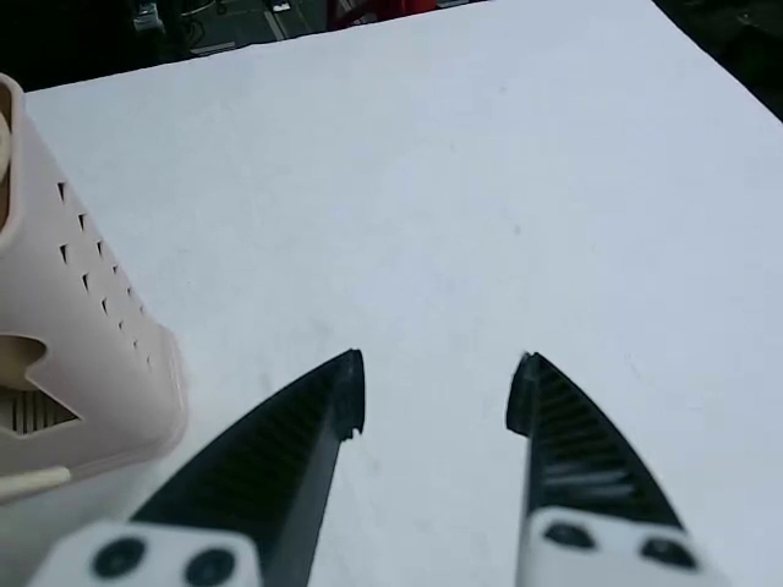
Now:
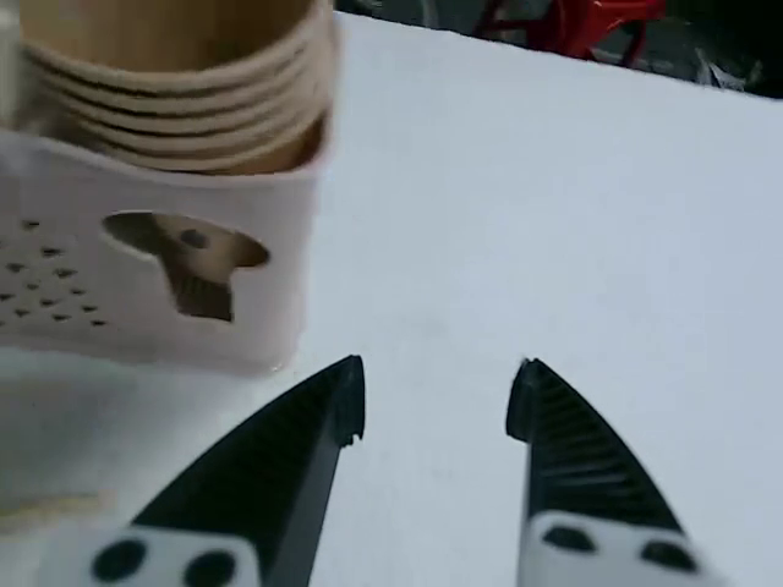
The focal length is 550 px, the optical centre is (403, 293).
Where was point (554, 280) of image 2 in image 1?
[426, 232]
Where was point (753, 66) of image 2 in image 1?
out of view
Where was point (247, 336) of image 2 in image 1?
[111, 422]
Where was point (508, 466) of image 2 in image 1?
[441, 427]
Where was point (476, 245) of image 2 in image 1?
[338, 232]
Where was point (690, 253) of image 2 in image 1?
[548, 150]
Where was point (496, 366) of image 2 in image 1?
[397, 338]
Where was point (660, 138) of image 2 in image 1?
[482, 57]
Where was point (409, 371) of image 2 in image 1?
hidden
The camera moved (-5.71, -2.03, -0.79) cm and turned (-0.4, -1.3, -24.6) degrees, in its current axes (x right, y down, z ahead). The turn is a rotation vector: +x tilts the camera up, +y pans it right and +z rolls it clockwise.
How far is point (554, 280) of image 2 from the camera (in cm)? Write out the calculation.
In image 1: (426, 232)
Lens distortion: small
Corrected for the turn = (426, 232) rotated by (0.4, 1.3, 24.6) degrees = (462, 246)
Disparity in x = 462 - 554 = -92 px
Pixels from centre = 462 - 403 = 59 px
Depth = (focal length * move right - pixels from centre * move ahead) / disparity = (550 * (-5.71) - 59 * (-0.79)) / (-92) = (-3140.5 - (-46.61)) / (-92) = -3093.89 / (-92) = 33.6 cm
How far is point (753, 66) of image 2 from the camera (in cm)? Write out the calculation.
In image 1: out of view, so can't triangulate
Depth by eye: about 179.7 cm
